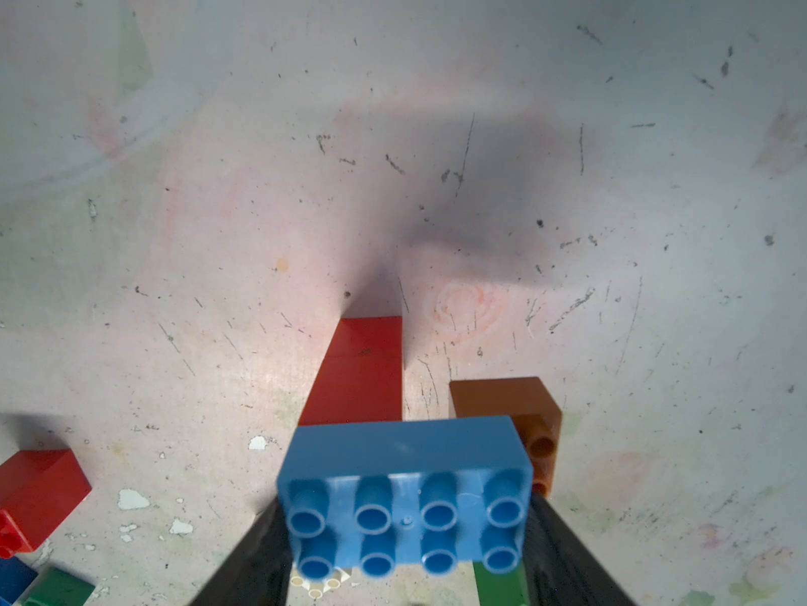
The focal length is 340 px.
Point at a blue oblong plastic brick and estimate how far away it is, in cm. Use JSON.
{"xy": [436, 481], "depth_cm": 7.8}
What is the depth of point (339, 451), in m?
0.083
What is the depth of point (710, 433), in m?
0.202
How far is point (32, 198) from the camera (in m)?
0.155
